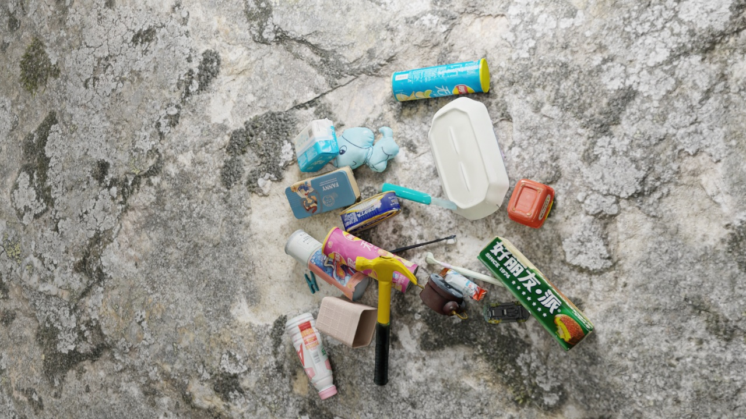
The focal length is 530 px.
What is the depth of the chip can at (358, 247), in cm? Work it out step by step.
Edge pixels: (324, 239), (409, 279)
Real span across the view ≈ 20.9 cm
Span in the image = √((409 - 324)² + (279 - 239)²) = 94 px
Distance from the camera = focal length · real span / span in the image = 530 · 20.9 / 94 = 117.8 cm
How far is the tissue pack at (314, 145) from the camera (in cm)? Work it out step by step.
Edge pixels: (316, 119), (315, 171)
Real span across the view ≈ 12.5 cm
Span in the image = √((316 - 315)² + (171 - 119)²) = 52 px
Distance from the camera = focal length · real span / span in the image = 530 · 12.5 / 52 = 127.4 cm
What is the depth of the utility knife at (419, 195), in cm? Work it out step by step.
Edge pixels: (382, 187), (457, 207)
Real span across the view ≈ 17.3 cm
Span in the image = √((457 - 382)² + (207 - 187)²) = 78 px
Distance from the camera = focal length · real span / span in the image = 530 · 17.3 / 78 = 117.6 cm
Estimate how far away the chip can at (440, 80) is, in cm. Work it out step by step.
Edge pixels: (391, 85), (490, 75)
Real span across the view ≈ 22.0 cm
Span in the image = √((490 - 391)² + (85 - 75)²) = 100 px
Distance from the camera = focal length · real span / span in the image = 530 · 22.0 / 100 = 116.6 cm
